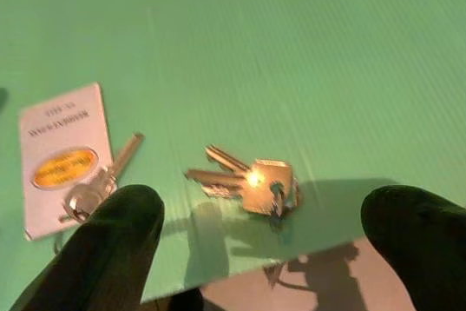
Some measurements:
Operator: From this vantage point, how far off is the yellow oval label, in inches?
Robot: 7.6 in.
Operator: Please, the length of the yellow oval label, in inches?
Robot: 1.5 in.
